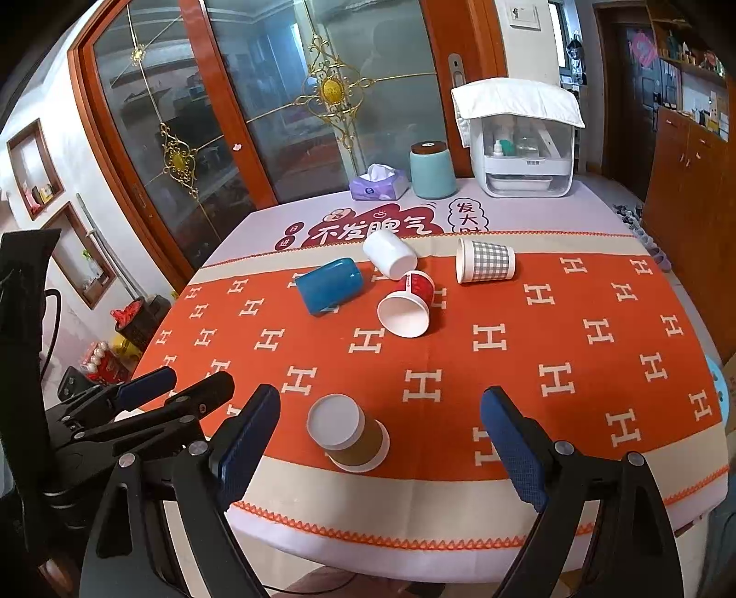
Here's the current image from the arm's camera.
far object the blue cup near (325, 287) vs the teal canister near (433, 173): teal canister
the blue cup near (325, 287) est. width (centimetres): 6.9
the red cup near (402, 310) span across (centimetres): 6.1
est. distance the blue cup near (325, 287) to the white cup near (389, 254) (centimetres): 11.9
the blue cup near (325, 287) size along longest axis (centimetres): 10.3
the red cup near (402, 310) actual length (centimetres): 9.6
